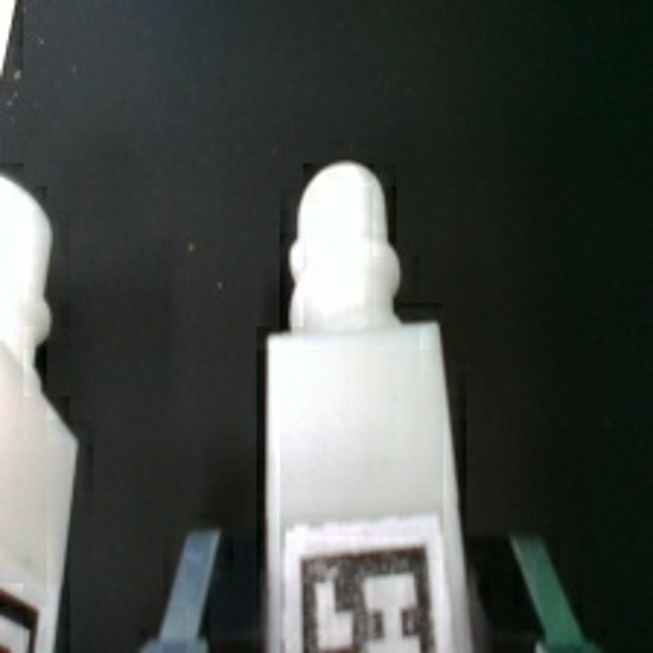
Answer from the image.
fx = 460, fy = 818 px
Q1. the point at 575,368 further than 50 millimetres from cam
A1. yes

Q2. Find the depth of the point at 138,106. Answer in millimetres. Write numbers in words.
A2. one hundred thirty-three millimetres

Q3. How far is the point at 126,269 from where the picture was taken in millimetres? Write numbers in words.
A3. one hundred eighteen millimetres

